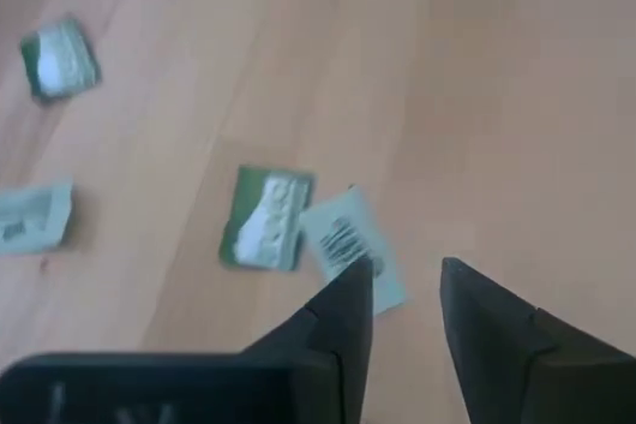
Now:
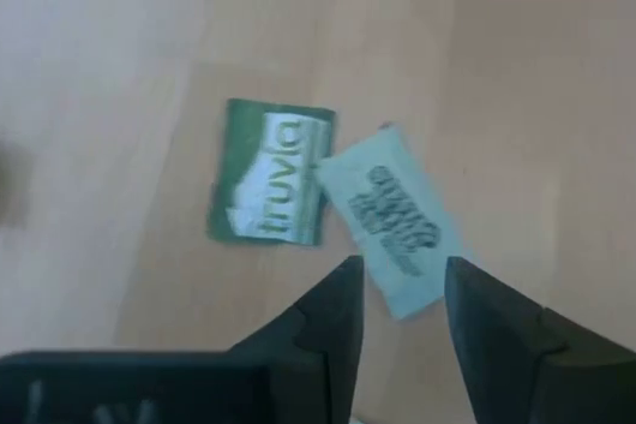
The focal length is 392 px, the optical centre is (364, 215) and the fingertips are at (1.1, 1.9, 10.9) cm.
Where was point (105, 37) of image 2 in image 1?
[157, 117]
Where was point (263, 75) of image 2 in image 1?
[265, 148]
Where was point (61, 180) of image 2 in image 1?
[119, 219]
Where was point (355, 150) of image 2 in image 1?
[326, 204]
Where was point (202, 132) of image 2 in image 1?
[219, 188]
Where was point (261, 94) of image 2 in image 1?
[263, 162]
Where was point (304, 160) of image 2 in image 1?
[289, 210]
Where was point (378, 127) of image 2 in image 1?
[347, 187]
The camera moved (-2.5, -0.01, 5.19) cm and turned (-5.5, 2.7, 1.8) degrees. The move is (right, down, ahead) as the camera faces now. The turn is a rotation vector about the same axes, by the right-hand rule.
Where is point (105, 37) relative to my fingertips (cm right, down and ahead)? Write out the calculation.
In image 1: (157, 117)
Lens distortion: small
Corrected for the turn = (157, 117) rotated by (5.5, -2.7, -1.8) degrees = (122, 80)
Parallax in y = 80 − 37 = 43 px
Pixels from centre = 80 − 215 = -135 px
Depth = (focal length × move down − pixels from centre × move ahead) / parallax = (392 × (-0.01) − (-135) × 5.19) / 43 = (-3.92 − (-700.65)) / 43 = 696.73 / 43 = 16.2 cm
Right of the camera ≈ -10.9 cm
Down from the camera ≈ -7.5 cm
Offset = (right, down, depth) − fingertips = (-10.9, -7.5, 16.2) − (1.1, 1.9, 10.9) = (-12.0, -9.4, 5.3) cm
Between the fingers? no
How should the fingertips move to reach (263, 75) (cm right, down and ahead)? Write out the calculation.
In image 1: (265, 148)
Lens distortion: small
Corrected for the turn = (265, 148) rotated by (5.5, -2.7, -1.8) degrees = (240, 111)
Parallax in y = 111 − 75 = 36 px
Pixels from centre = 111 − 215 = -104 px
Depth = (focal length × move down − pixels from centre × move ahead) / parallax = (392 × (-0.01) − (-104) × 5.19) / 36 = (-3.92 − (-539.76)) / 36 = 535.84 / 36 = 14.9 cm
Right of the camera = (x − centre x) × depth / focal length = (263 − 364) × 14.9 / 392 = -3.8 cm
Down from the camera = (y − centre y) × depth / focal length = (75 − 215) × 14.9 / 392 = -5.3 cm
Offset = (right, down, depth) − fingertips = (-3.8, -5.3, 14.9) − (1.1, 1.9, 10.9) = (-4.9, -7.2, 4.0) cm
Between the fingers? no
